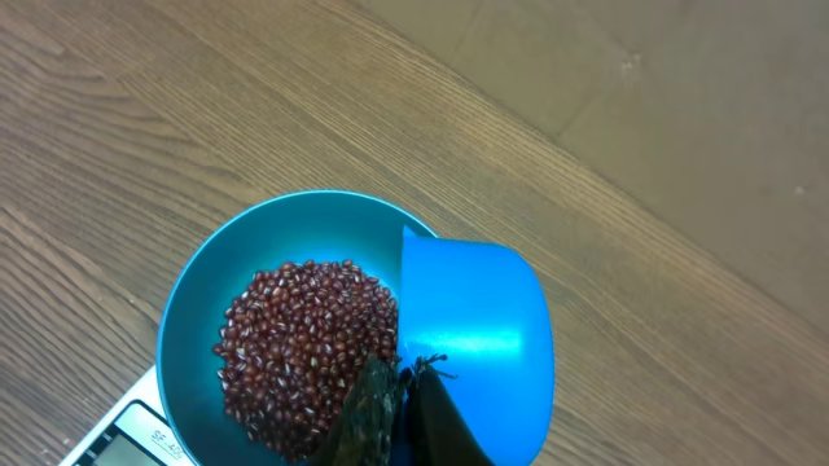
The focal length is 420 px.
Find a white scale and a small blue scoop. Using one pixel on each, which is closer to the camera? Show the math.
White scale: at (131, 439), depth ≈ 24.5 cm
Small blue scoop: at (473, 306), depth ≈ 12.1 cm
Compare the depths: 12.1 < 24.5
Answer: small blue scoop
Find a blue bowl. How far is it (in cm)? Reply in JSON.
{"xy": [320, 225], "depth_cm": 27.5}
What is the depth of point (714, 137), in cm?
39.0
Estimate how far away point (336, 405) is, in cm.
24.5
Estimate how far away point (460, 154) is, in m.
0.430
